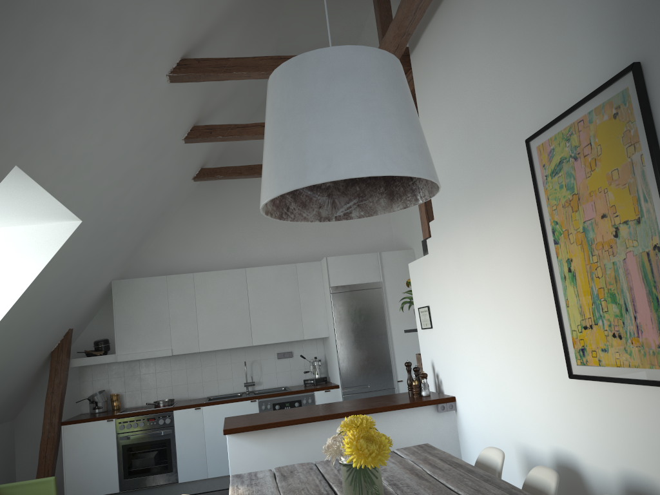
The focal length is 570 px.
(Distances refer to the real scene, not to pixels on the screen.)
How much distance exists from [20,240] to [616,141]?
4.19 metres

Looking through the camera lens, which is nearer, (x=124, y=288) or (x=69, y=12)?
(x=69, y=12)

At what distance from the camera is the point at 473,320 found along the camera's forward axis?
3758 millimetres

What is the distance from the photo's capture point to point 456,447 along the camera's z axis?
4173 mm

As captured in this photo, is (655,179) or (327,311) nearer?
(655,179)

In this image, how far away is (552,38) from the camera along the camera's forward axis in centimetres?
263

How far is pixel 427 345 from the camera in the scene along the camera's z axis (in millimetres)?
4688

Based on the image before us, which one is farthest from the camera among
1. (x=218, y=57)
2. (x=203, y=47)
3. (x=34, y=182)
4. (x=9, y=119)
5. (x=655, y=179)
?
(x=218, y=57)

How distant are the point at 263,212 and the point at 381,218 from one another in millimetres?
5445

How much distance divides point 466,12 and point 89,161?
2.69 meters

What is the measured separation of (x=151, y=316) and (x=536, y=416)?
460 centimetres

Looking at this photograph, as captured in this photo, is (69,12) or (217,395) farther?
(217,395)

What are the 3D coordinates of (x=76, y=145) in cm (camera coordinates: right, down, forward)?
(-162, -65, 365)

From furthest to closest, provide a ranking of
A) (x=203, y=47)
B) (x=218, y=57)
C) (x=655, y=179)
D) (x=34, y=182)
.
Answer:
1. (x=218, y=57)
2. (x=203, y=47)
3. (x=34, y=182)
4. (x=655, y=179)

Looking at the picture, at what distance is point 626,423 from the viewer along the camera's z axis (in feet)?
7.75

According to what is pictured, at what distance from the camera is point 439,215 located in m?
4.19

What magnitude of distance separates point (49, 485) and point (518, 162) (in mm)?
4300

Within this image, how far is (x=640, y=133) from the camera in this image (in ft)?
6.87

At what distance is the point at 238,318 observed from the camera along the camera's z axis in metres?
6.60

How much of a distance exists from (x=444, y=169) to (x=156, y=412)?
4018mm

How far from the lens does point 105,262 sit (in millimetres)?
5794

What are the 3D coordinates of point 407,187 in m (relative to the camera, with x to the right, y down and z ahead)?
(0.33, -0.26, 2.42)

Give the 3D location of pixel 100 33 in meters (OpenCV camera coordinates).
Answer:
(-1.24, -1.16, 3.09)
